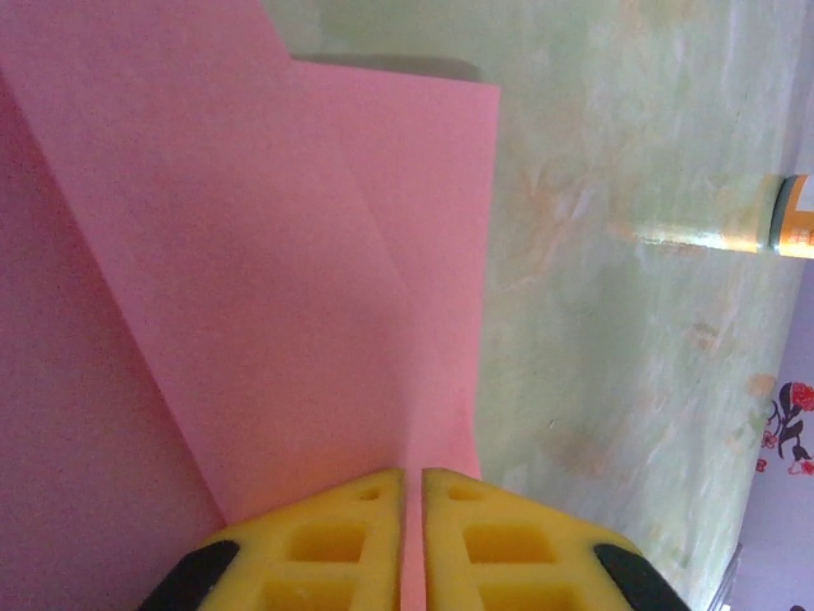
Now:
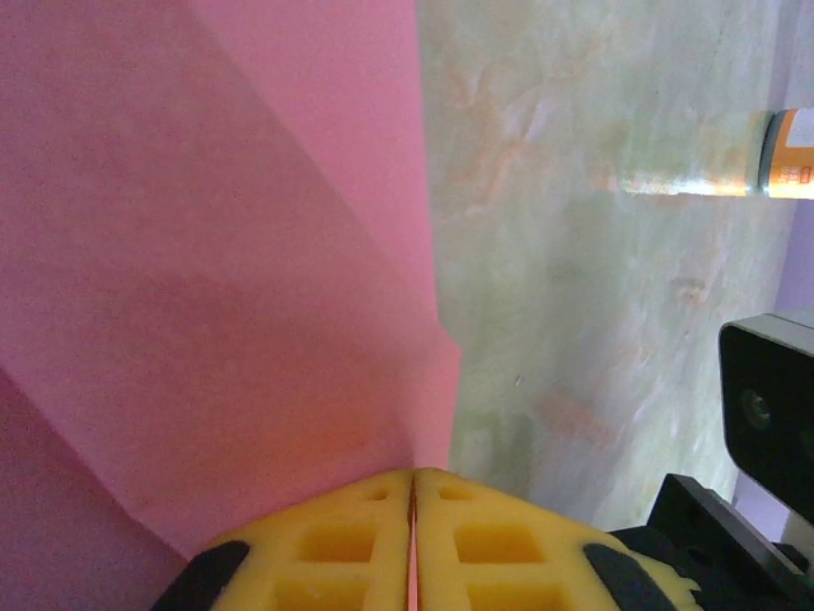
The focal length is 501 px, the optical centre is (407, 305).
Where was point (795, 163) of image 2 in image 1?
[804, 226]
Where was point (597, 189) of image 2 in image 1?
[626, 256]
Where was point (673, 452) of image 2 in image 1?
[682, 495]
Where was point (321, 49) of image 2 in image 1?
[430, 163]
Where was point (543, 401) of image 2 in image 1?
[571, 442]
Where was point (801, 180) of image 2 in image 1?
[810, 241]
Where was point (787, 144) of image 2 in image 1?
[797, 208]
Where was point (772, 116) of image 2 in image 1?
[783, 181]
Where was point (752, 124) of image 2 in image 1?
[764, 187]
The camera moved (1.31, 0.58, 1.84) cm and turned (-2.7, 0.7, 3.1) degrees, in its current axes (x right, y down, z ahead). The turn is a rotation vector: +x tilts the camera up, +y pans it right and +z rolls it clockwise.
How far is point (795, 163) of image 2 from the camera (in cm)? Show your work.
Same point in image 1: (804, 226)
Lens distortion: small
With the camera's turn undone = (804, 226) rotated by (2.7, -0.7, -3.1) degrees = (792, 181)
Shift in y = 181 − 163 = 18 px
Pixels from centre = 181 − 305 = -124 px
Depth = (focal length × move down − pixels from centre × move ahead) ÷ shift = (501 × 0.58 − (-124) × 1.84) ÷ 18 = (290.58 − (-228.16)) ÷ 18 = 518.74 ÷ 18 = 28.8 cm
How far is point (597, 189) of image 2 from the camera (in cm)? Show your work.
Same point in image 1: (626, 256)
Lens distortion: small
With the camera's turn undone = (626, 256) rotated by (2.7, -0.7, -3.1) degrees = (616, 221)
Shift in y = 221 − 189 = 32 px
Pixels from centre = 221 − 305 = -84 px
Depth = (focal length × move down − pixels from centre × move ahead) ÷ shift = (501 × 0.58 − (-84) × 1.84) ÷ 32 = (290.58 − (-154.56)) ÷ 32 = 445.14 ÷ 32 = 13.9 cm
